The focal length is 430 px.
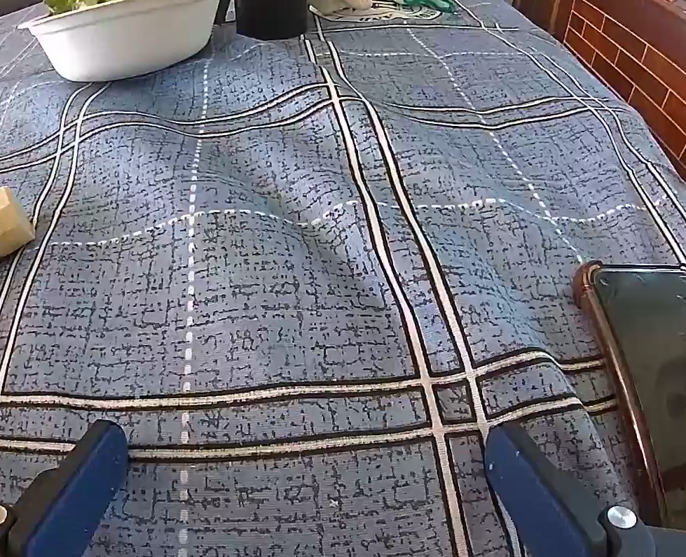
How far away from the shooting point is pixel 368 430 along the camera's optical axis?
0.11 meters

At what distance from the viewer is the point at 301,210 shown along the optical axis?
0.16m

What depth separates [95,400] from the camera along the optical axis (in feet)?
0.37

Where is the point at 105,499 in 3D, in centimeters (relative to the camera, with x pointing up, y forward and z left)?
(-5.4, 8.2, 5.7)

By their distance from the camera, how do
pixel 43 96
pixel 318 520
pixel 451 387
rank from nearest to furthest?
1. pixel 318 520
2. pixel 451 387
3. pixel 43 96

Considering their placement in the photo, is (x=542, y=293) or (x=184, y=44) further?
(x=184, y=44)

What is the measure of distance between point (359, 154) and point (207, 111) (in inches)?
3.80

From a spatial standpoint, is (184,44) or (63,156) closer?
(63,156)

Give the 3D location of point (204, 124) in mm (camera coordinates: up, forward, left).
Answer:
(81, 207, 71)

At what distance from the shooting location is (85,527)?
70 millimetres

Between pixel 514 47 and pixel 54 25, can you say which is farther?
pixel 514 47

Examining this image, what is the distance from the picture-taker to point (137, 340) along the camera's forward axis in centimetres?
12.6

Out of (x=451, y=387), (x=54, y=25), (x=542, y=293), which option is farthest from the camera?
(x=54, y=25)

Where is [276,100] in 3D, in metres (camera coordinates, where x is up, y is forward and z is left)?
(0.093, 0.209, 0.033)

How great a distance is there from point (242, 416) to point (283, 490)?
2.4 cm

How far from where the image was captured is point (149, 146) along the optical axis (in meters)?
0.18

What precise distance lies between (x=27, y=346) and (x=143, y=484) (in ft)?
0.23

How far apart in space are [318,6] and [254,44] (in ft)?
0.37

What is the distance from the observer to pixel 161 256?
14.5 cm

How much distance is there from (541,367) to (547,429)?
0.064 feet

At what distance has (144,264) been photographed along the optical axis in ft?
0.47

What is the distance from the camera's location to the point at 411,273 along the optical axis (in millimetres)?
143

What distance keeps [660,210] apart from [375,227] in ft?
0.50
